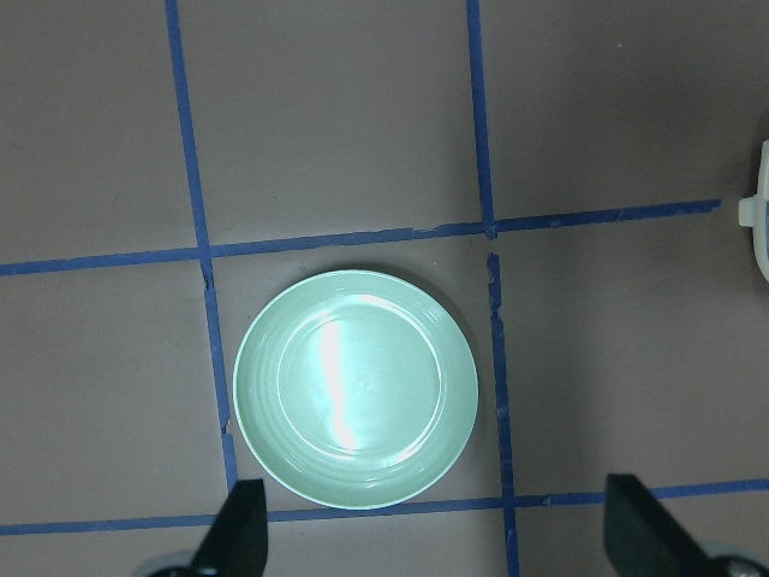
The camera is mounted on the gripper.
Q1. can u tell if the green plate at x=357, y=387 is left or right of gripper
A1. left

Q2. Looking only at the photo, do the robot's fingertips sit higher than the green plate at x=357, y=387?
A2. no

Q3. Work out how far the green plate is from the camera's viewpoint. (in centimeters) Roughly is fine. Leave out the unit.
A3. 48

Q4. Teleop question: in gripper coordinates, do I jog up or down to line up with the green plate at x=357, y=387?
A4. down

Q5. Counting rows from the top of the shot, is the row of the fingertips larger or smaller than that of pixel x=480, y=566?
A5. smaller

